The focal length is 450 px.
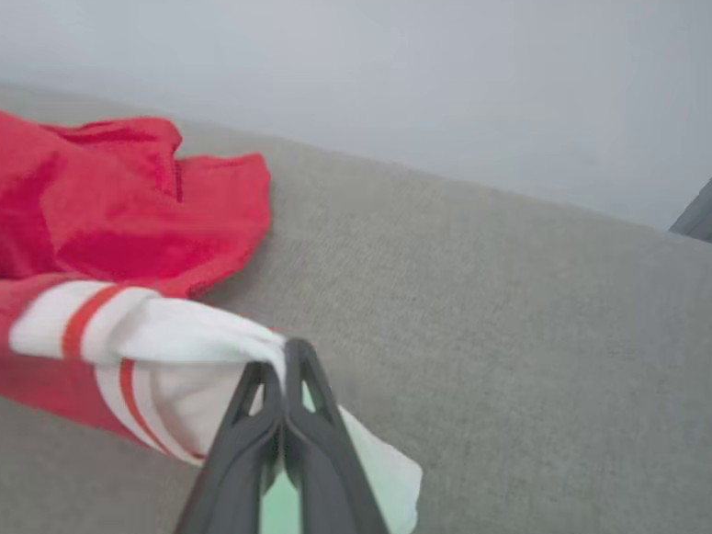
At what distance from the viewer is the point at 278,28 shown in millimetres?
458

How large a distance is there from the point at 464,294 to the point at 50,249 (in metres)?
0.240

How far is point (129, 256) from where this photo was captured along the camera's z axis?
24.1 centimetres

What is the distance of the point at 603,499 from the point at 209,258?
0.221 metres

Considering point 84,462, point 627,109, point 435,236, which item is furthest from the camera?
point 627,109

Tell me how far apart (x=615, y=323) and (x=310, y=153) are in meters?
0.236

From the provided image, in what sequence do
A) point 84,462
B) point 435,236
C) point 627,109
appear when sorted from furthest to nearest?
point 627,109 > point 435,236 > point 84,462

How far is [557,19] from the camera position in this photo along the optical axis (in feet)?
1.319

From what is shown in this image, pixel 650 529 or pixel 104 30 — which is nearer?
pixel 650 529

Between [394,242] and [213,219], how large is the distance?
11.7 cm

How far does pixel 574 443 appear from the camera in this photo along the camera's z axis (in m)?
0.232

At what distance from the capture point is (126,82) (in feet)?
1.764

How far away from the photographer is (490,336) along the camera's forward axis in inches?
10.43

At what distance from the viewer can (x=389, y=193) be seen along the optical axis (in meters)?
0.342

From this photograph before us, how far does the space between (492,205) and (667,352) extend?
134mm

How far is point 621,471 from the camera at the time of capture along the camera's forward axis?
0.226 meters

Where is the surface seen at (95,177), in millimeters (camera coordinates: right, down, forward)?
(-154, -53, 248)

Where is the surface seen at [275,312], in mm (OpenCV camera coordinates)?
(-46, 26, 257)

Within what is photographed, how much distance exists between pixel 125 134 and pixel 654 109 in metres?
0.439

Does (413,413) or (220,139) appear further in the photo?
(220,139)

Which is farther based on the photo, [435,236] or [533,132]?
[533,132]

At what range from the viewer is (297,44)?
18.28 inches

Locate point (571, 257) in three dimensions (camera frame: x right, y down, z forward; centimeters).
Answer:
(13.4, -0.6, 31.7)
